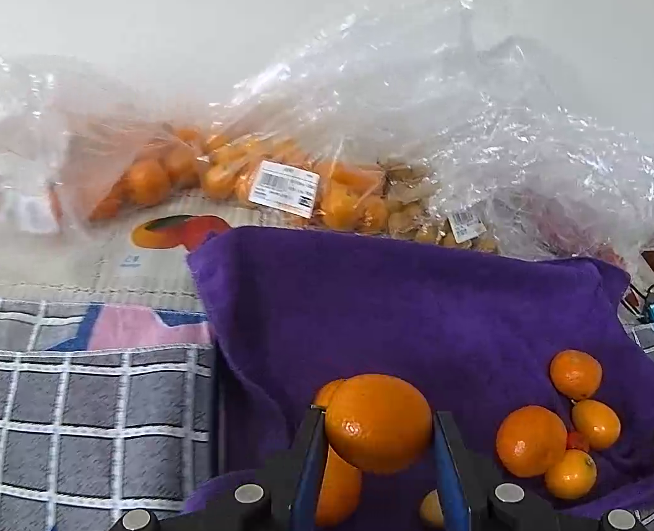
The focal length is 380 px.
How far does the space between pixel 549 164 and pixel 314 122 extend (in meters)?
0.20

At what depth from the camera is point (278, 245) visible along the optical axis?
0.810 feet

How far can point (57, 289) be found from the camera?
22.3cm

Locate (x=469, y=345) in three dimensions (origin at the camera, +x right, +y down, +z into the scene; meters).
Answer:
(0.100, 0.055, 0.251)

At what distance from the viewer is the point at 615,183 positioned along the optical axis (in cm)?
23.6

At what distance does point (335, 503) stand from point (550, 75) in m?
0.45

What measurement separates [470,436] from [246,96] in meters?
0.30

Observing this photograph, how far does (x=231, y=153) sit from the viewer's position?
0.31 meters

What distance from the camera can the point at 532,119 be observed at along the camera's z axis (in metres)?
0.27

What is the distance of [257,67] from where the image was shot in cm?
32.8

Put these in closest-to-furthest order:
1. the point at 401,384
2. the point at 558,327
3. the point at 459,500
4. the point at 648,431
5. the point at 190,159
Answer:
the point at 459,500, the point at 401,384, the point at 648,431, the point at 558,327, the point at 190,159

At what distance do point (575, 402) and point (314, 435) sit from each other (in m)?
0.22

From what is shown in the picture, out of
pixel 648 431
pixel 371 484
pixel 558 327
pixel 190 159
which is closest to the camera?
pixel 371 484

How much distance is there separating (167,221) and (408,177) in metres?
0.21

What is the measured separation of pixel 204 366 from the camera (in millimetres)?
206

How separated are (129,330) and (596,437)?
12.45 inches

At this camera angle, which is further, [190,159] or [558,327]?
[190,159]

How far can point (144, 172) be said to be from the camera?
29.0 cm

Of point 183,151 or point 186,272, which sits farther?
point 183,151

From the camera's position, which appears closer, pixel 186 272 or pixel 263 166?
pixel 186 272

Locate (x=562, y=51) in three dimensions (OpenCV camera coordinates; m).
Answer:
(0.243, -0.252, 0.314)

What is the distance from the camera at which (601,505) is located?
141 millimetres

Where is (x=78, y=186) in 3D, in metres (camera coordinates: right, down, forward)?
(-0.184, -0.065, 0.234)
